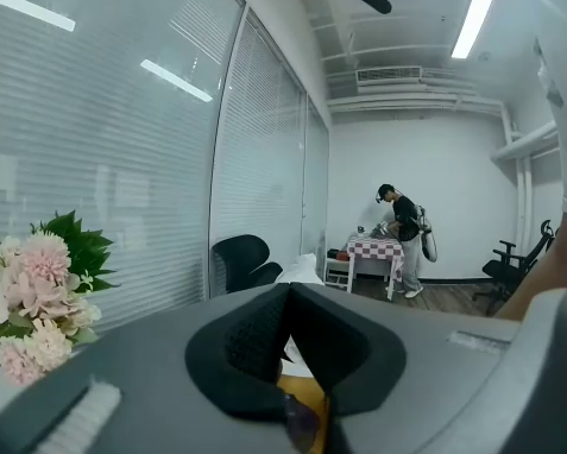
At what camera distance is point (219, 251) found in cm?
67.3

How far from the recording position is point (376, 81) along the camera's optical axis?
167.9 centimetres

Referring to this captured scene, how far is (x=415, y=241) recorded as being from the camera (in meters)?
2.012

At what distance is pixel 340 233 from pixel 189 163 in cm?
248.9

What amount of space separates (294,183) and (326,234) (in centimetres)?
141.3

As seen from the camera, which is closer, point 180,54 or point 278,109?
point 180,54

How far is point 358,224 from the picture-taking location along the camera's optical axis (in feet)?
8.610

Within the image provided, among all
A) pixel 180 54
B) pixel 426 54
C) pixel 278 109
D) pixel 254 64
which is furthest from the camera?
pixel 426 54

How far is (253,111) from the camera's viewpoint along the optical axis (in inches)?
33.79

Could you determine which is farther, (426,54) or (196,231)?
(426,54)

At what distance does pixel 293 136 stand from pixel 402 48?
1844 mm

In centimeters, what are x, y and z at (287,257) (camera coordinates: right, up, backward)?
(2.8, -24.6, -146.0)

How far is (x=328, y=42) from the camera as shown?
1.622 m

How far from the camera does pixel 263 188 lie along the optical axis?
1.051 m

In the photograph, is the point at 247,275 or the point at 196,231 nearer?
the point at 196,231

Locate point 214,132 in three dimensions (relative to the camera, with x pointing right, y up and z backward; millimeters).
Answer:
(-295, 385, -658)

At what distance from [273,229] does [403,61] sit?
307.2cm

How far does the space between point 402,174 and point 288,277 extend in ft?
8.380

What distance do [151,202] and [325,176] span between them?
2.292m

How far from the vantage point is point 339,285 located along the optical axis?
8.108 ft

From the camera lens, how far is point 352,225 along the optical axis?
2.657 metres

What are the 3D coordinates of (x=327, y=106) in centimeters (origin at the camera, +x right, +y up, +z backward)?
(64.9, 178.0, -223.1)

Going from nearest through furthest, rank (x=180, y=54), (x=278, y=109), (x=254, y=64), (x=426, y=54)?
1. (x=180, y=54)
2. (x=254, y=64)
3. (x=278, y=109)
4. (x=426, y=54)
